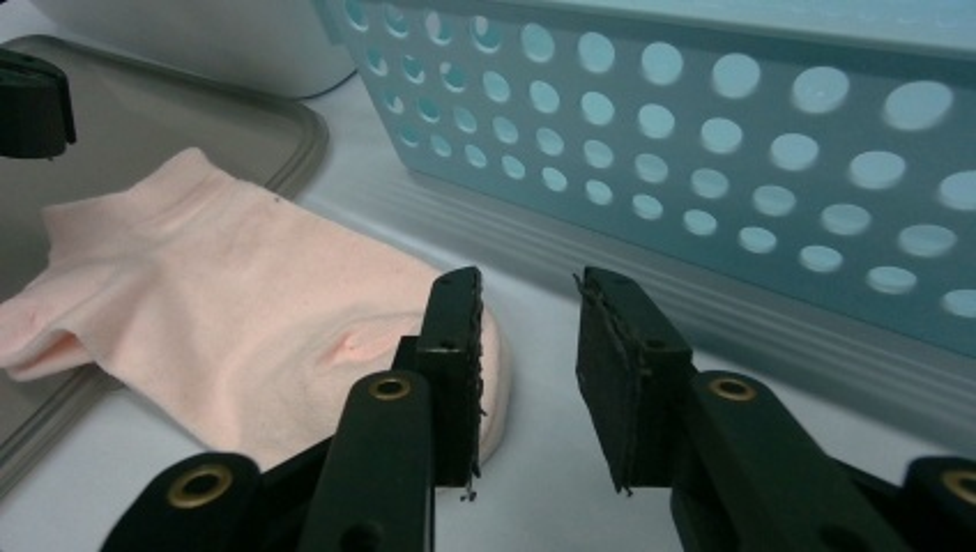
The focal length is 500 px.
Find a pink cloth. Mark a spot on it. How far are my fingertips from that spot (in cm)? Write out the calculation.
Where the fingertips would meet: at (526, 305), depth ≈ 11.2 cm
Pink cloth: at (231, 304), depth ≈ 16.4 cm
Forward = object depth − fingertip depth = 16.4 − 11.2 = 5.2 cm
Right of the fingertips ≈ -9.3 cm
Down from the fingertips ≈ 0.3 cm
Distance = √(forward² + right² + down²) = √(5.2² + (-9.3)² + 0.3²) = 10.7 cm
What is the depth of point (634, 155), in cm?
13.0
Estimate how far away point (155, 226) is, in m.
0.191
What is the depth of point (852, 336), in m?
0.132
